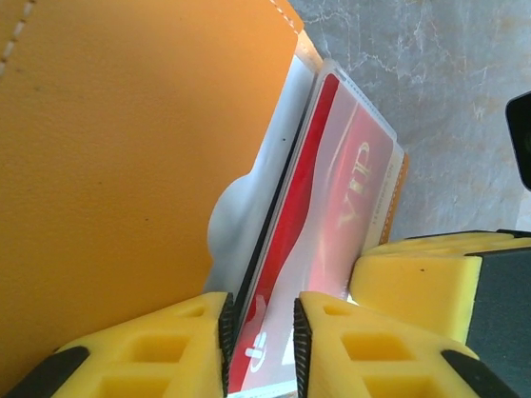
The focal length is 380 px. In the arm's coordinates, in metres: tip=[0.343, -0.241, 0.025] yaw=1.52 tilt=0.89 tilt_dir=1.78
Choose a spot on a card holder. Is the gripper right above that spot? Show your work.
Card holder: pixel (121, 150)
Where the gripper would land: (257, 305)
Error right in the image ≈ -0.028 m
Error up in the image ≈ 0.045 m
Image right, in the arm's axes = (cos(yaw), sin(yaw)) = (cos(1.52), sin(1.52)) = (0.051, 0.999)
Image up, in the arm's axes = (-sin(yaw), cos(yaw)) = (-0.999, 0.051)
Move = error right × image right + error up × image up = -0.028 × (0.051, 0.999) + 0.045 × (-0.999, 0.051) = (-0.046, -0.026) m
New position = tip + move = (0.343, -0.241) + (-0.046, -0.026) = (0.297, -0.267) m
Length of the move = √((-0.046)² + (-0.026)²) = 0.053 m
Lined up (within 0.02 m)? 0.053 ≥ 0.02, so no
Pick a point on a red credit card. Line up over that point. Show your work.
Red credit card: pixel (321, 198)
Where the gripper would land: (257, 305)
Error right in the image ≈ 0.027 m
Error up in the image ≈ 0.022 m
Image right, in the arm's axes = (cos(yaw), sin(yaw)) = (cos(1.52), sin(1.52)) = (0.051, 0.999)
Image up, in the arm's axes = (-sin(yaw), cos(yaw)) = (-0.999, 0.051)
Move = error right × image right + error up × image up = 0.027 × (0.051, 0.999) + 0.022 × (-0.999, 0.051) = (-0.021, 0.028) m
New position = tip + move = (0.343, -0.241) + (-0.021, 0.028) = (0.322, -0.213) m
Length of the move = √((-0.021)² + 0.028²) = 0.035 m
Already lined up (within 0.02 m)? 0.035 ≥ 0.02, so no
